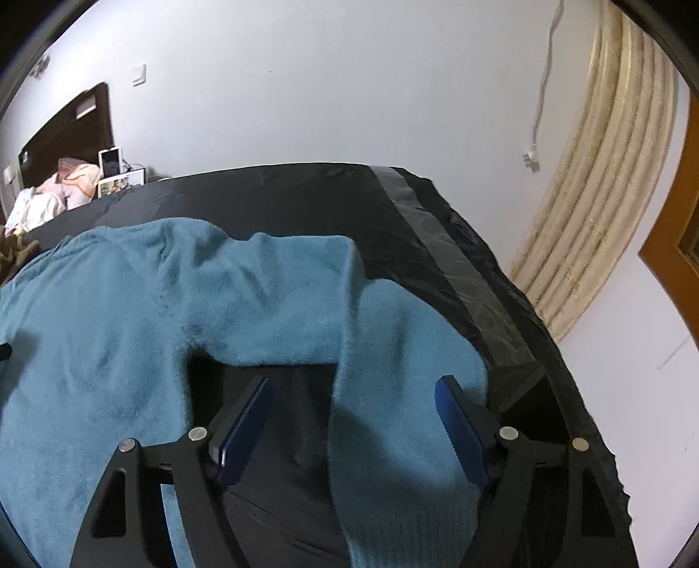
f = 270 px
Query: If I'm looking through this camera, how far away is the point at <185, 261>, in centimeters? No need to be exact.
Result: 22
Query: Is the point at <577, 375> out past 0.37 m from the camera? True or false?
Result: True
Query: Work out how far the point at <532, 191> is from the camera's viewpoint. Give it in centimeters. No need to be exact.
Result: 78
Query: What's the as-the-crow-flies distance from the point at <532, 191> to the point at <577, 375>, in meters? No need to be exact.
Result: 0.70
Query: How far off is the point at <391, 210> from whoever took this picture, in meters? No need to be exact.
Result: 0.36
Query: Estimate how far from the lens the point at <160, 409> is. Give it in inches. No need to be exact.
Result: 5
